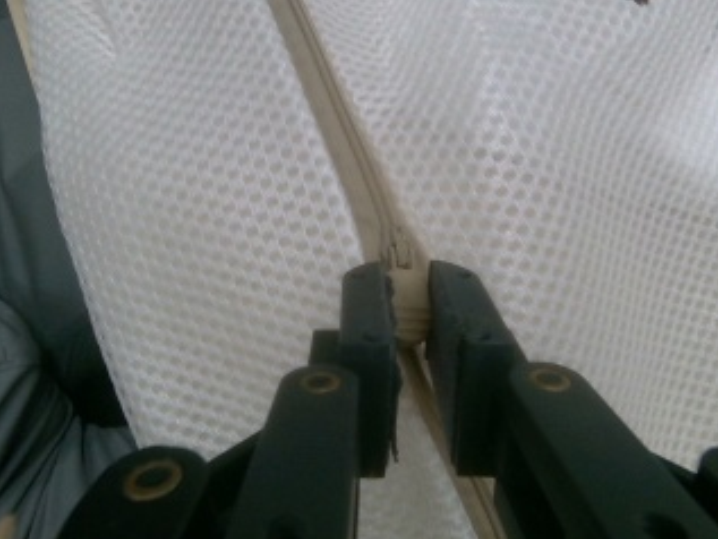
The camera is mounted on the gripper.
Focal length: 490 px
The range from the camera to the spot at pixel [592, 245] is 12 cm.
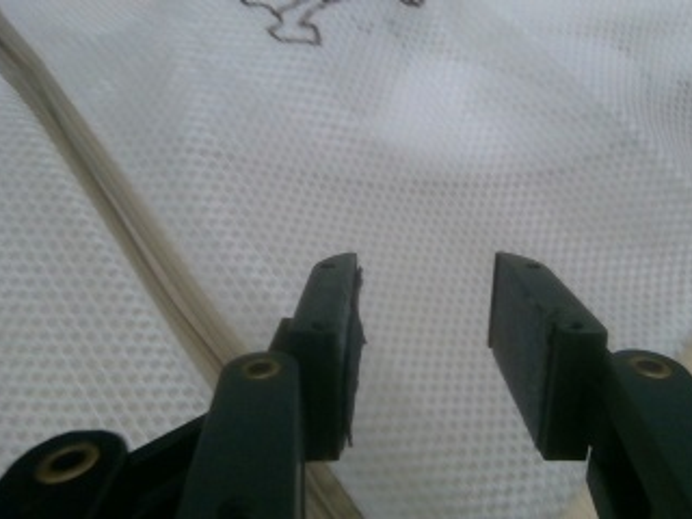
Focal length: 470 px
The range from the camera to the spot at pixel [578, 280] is 20 cm.
